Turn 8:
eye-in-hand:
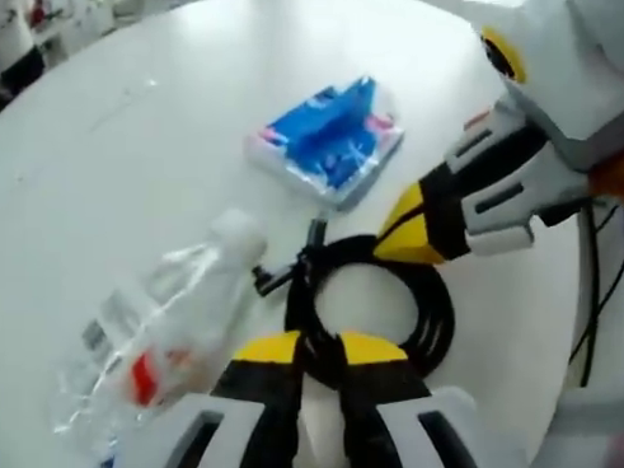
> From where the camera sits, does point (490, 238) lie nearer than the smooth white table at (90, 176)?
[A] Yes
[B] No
[A] Yes
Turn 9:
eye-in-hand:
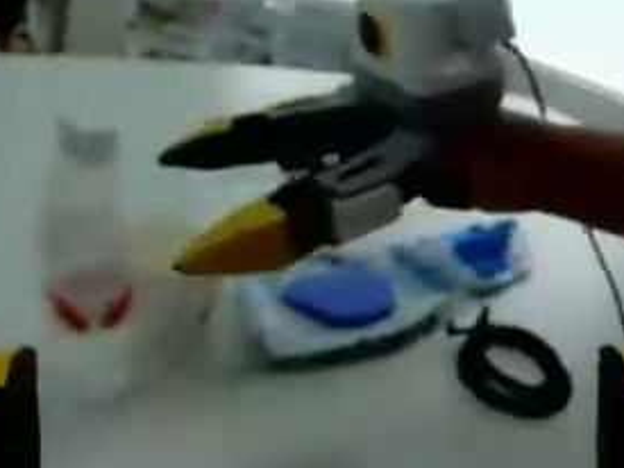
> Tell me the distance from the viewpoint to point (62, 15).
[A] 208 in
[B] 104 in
[B] 104 in
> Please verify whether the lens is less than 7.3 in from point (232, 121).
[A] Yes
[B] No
[B] No
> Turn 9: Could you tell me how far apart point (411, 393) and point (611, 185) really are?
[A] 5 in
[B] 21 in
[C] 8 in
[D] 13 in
[C] 8 in
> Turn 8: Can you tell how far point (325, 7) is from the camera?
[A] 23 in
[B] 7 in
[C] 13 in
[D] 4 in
[A] 23 in
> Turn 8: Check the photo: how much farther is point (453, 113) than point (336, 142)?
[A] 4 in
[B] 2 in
[A] 4 in
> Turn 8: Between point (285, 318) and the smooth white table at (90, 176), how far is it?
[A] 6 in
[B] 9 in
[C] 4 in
[B] 9 in
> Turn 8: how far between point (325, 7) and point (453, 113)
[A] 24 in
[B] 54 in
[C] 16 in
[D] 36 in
[A] 24 in
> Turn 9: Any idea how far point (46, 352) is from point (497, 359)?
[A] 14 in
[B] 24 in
[A] 14 in
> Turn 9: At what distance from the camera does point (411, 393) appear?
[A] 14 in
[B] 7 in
[A] 14 in
